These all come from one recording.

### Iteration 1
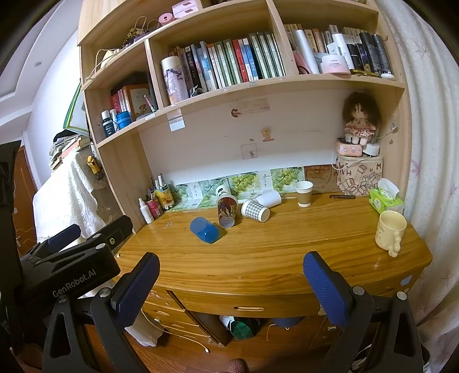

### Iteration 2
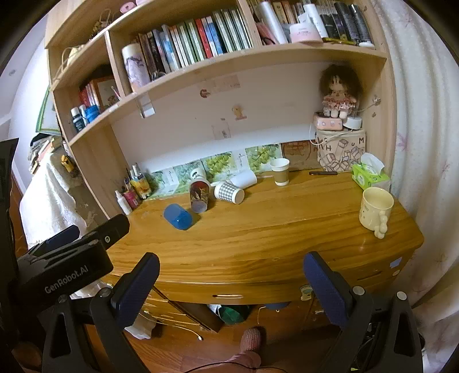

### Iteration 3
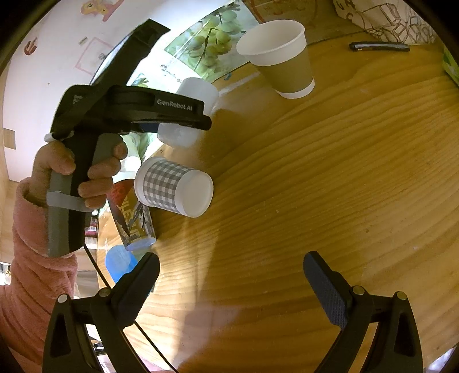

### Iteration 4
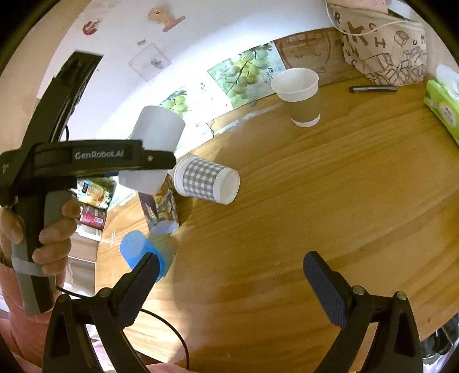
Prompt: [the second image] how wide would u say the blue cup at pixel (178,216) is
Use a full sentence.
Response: The width across the blue cup at pixel (178,216) works out to 6.7 centimeters.

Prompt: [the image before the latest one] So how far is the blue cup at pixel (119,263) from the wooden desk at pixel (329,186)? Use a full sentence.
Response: The distance from the blue cup at pixel (119,263) to the wooden desk at pixel (329,186) is 32.6 centimeters.

